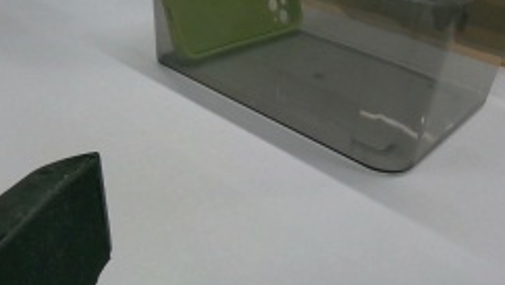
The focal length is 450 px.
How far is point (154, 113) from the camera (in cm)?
29.3
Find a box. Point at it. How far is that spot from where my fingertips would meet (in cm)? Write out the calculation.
Where the fingertips would meet: at (317, 165), depth ~ 11.2 cm
Box: at (352, 30), depth ~ 23.2 cm
Forward = object depth - fingertip depth = 23.2 - 11.2 = 12.0 cm
Right of the fingertips ~ 2.7 cm
Down from the fingertips ~ -6.2 cm
Total distance = sqrt(forward**2 + right**2 + down**2) = sqrt(12.0**2 + 2.7**2 + (-6.2)**2) = 13.8 cm
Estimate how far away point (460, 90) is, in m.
0.269
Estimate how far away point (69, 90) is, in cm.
30.7
